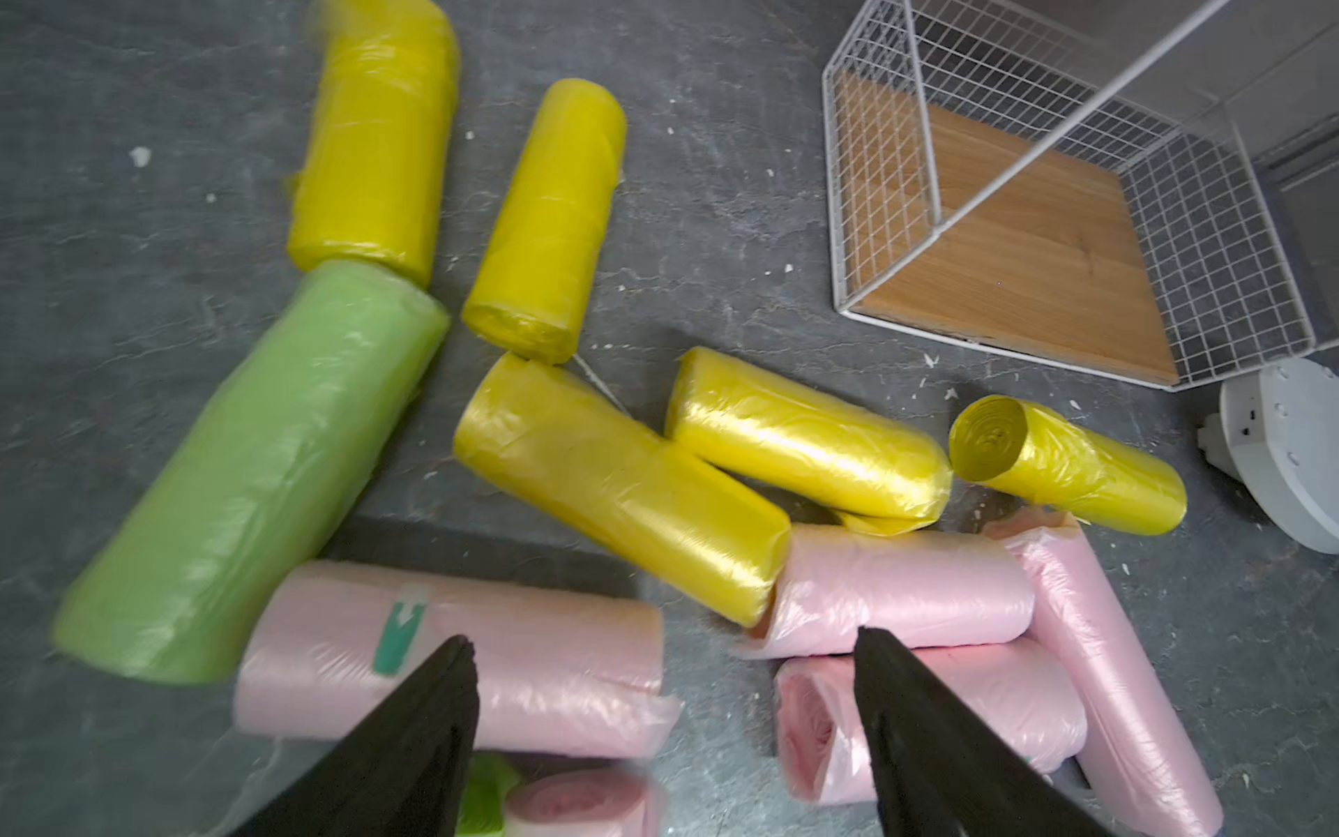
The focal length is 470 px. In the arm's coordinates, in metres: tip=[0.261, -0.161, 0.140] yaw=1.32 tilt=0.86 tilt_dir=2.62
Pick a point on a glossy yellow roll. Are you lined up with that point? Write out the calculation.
Glossy yellow roll: at (622, 486)
Going straight down, the gripper lands at: (600, 630)
Offset right in the picture ≈ 0.006 m
Offset up in the picture ≈ 0.049 m
Picture right, in the arm's axes = (cos(yaw), sin(yaw)) = (cos(1.32), sin(1.32)) = (0.248, 0.969)
Picture up, in the arm's axes = (-sin(yaw), cos(yaw)) = (-0.969, 0.248)
Move = offset right × picture right + offset up × picture up = 0.006 × (0.248, 0.969) + 0.049 × (-0.969, 0.248) = (-0.046, 0.018) m
Target = tip + move = (0.261, -0.161) + (-0.046, 0.018) = (0.215, -0.143) m
Distance to move = √((-0.046)² + 0.018²) = 0.049 m
Lined up (within 0.02 m)? 0.049 ≥ 0.02, so no
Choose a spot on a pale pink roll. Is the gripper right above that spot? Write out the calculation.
Pale pink roll: at (542, 653)
Going straight down, the gripper lands at: (600, 630)
Offset right in the picture ≈ -0.020 m
Offset up in the picture ≈ -0.006 m
Picture right, in the arm's axes = (cos(yaw), sin(yaw)) = (cos(1.32), sin(1.32)) = (0.248, 0.969)
Picture up, in the arm's axes = (-sin(yaw), cos(yaw)) = (-0.969, 0.248)
Move = offset right × picture right + offset up × picture up = -0.020 × (0.248, 0.969) + (-0.006) × (-0.969, 0.248) = (0.001, -0.021) m
Target = tip + move = (0.261, -0.161) + (0.001, -0.021) = (0.262, -0.182) m
Distance to move = √(0.001² + (-0.021)²) = 0.021 m
Lined up (within 0.02 m)? 0.021 ≥ 0.02, so no
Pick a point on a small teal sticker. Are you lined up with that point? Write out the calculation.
Small teal sticker: at (402, 626)
Going straight down, the gripper lands at: (600, 630)
Offset right in the picture ≈ -0.066 m
Offset up in the picture ≈ 0.003 m
Picture right, in the arm's axes = (cos(yaw), sin(yaw)) = (cos(1.32), sin(1.32)) = (0.248, 0.969)
Picture up, in the arm's axes = (-sin(yaw), cos(yaw)) = (-0.969, 0.248)
Move = offset right × picture right + offset up × picture up = -0.066 × (0.248, 0.969) + 0.003 × (-0.969, 0.248) = (-0.019, -0.063) m
Target = tip + move = (0.261, -0.161) + (-0.019, -0.063) = (0.242, -0.224) m
Distance to move = √((-0.019)² + (-0.063)²) = 0.066 m
Lined up (within 0.02 m)? 0.066 ≥ 0.02, so no
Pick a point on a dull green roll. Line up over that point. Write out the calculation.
Dull green roll: at (252, 472)
Going straight down, the gripper lands at: (600, 630)
Offset right in the picture ≈ -0.119 m
Offset up in the picture ≈ 0.048 m
Picture right, in the arm's axes = (cos(yaw), sin(yaw)) = (cos(1.32), sin(1.32)) = (0.248, 0.969)
Picture up, in the arm's axes = (-sin(yaw), cos(yaw)) = (-0.969, 0.248)
Move = offset right × picture right + offset up × picture up = -0.119 × (0.248, 0.969) + 0.048 × (-0.969, 0.248) = (-0.076, -0.103) m
Target = tip + move = (0.261, -0.161) + (-0.076, -0.103) = (0.185, -0.264) m
Distance to move = √((-0.076)² + (-0.103)²) = 0.128 m
Lined up before moving (within 0.02 m)? 0.128 ≥ 0.02, so no
